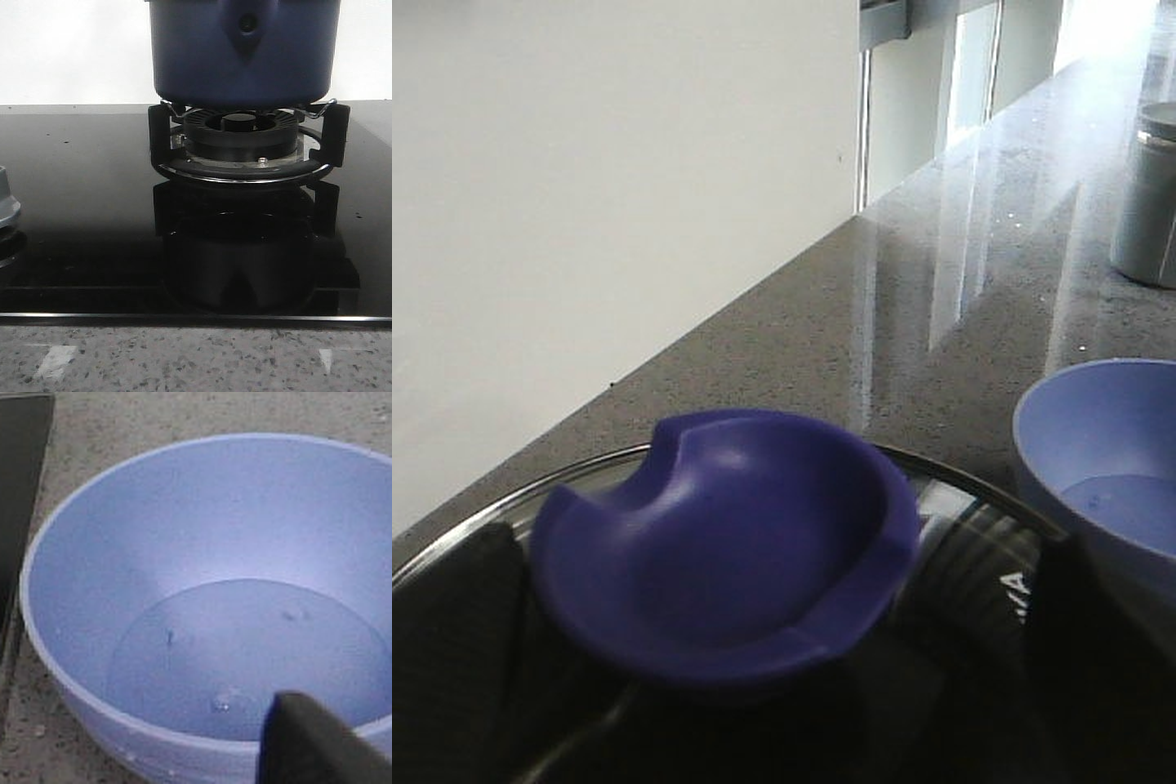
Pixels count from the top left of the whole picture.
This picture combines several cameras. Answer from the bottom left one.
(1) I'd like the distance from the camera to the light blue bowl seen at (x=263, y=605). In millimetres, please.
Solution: 360
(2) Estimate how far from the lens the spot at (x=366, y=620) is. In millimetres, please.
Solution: 344
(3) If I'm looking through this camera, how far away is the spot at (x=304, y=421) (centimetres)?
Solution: 48
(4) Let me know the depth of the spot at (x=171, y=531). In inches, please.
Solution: 14
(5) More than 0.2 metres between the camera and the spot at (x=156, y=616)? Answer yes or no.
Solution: yes
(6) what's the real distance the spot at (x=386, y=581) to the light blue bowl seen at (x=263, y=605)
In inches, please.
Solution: 2
